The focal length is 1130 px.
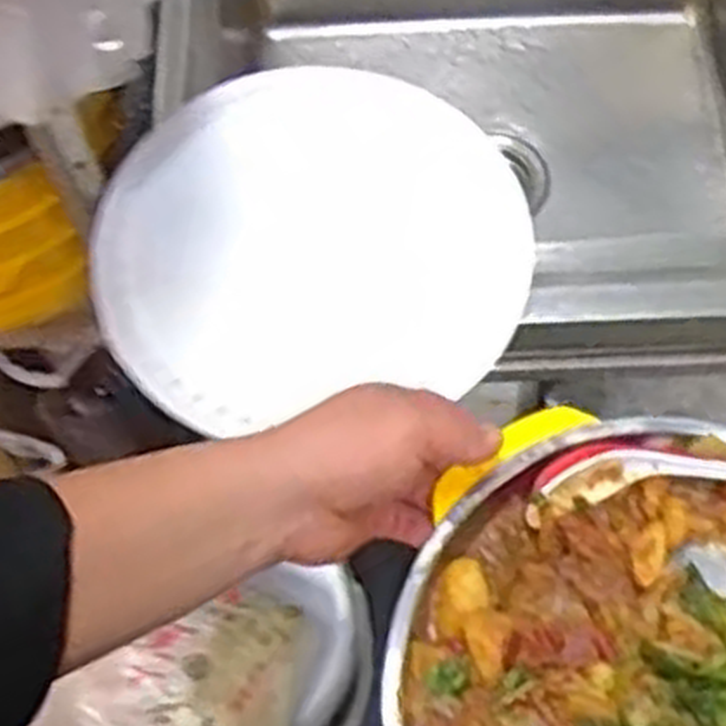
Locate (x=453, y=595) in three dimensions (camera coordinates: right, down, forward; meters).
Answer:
(0.047, 0.119, 0.609)

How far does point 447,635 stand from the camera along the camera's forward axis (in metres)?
0.601

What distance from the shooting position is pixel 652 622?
0.599 metres

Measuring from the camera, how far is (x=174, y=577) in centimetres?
52.1

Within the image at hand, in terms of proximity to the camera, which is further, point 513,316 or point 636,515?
point 513,316

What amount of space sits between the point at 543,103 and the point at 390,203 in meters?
0.479

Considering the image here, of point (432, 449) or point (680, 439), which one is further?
point (680, 439)

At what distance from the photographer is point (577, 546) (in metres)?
0.620

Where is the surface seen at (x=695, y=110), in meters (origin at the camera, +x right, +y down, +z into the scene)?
(0.375, -0.285, 1.251)

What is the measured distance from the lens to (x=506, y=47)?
4.069ft

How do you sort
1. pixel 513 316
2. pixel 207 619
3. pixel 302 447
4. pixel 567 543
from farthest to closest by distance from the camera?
pixel 207 619
pixel 513 316
pixel 567 543
pixel 302 447

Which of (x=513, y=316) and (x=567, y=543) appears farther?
(x=513, y=316)

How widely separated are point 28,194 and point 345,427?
1.521 feet

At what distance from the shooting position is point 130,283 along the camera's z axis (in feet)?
2.857

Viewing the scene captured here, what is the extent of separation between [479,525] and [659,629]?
0.345 ft

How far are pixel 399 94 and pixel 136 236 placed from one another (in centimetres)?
23.5

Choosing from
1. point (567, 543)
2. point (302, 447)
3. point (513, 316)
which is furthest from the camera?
point (513, 316)

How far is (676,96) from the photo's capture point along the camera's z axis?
1247 millimetres

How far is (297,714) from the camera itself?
46.03 inches

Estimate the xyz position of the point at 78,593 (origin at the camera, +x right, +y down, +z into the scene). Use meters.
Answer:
(-0.122, 0.098, 0.503)

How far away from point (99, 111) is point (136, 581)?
53.3 centimetres

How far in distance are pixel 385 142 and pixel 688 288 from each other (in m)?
0.258

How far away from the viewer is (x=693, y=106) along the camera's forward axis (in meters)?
1.248
